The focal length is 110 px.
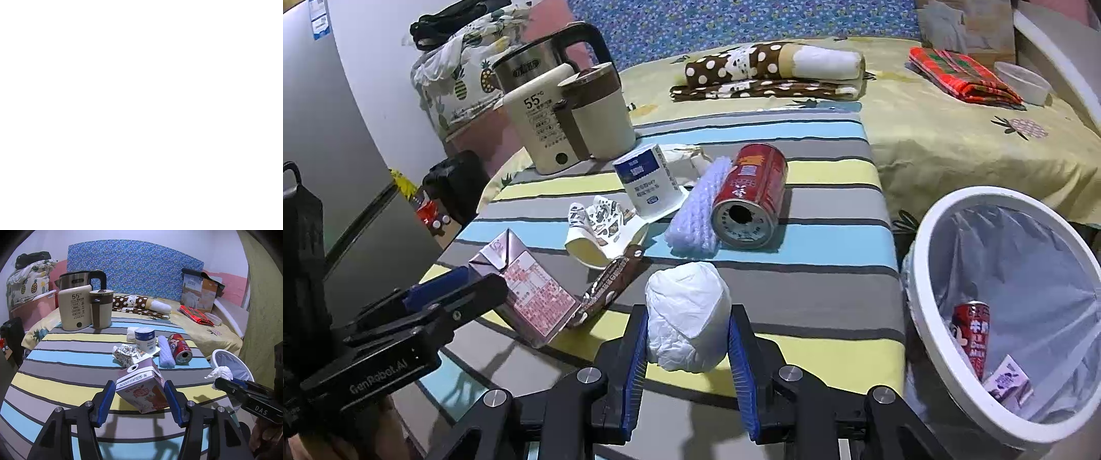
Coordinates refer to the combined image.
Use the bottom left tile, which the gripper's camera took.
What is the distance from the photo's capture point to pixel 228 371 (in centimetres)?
13.5

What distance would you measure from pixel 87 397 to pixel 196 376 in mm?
256

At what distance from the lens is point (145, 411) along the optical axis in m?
0.150

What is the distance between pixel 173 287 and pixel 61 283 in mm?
1478

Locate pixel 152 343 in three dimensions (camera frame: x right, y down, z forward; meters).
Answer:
(0.029, -0.025, 0.267)

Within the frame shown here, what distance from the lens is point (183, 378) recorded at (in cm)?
24.3

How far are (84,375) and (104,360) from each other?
64 millimetres

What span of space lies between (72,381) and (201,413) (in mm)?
225

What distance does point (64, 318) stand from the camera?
0.310 m

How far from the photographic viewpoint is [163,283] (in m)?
1.250

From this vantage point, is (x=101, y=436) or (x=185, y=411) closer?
(x=185, y=411)

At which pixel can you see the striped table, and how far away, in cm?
[70, 371], 20.7 cm

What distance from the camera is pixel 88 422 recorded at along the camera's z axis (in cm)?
5.5

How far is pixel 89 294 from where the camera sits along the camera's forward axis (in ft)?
0.984

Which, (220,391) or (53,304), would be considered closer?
(220,391)

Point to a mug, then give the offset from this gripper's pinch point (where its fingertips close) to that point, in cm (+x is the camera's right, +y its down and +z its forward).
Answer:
(101, 307), offset (-12.5, -18.4, 18.4)

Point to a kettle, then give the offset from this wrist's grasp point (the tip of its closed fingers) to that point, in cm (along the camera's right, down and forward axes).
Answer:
(75,307), offset (-22.0, -19.2, 17.0)

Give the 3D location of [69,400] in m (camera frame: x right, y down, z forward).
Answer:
(-0.130, 0.085, 0.157)

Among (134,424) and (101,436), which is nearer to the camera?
(101,436)

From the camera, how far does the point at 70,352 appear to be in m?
0.254
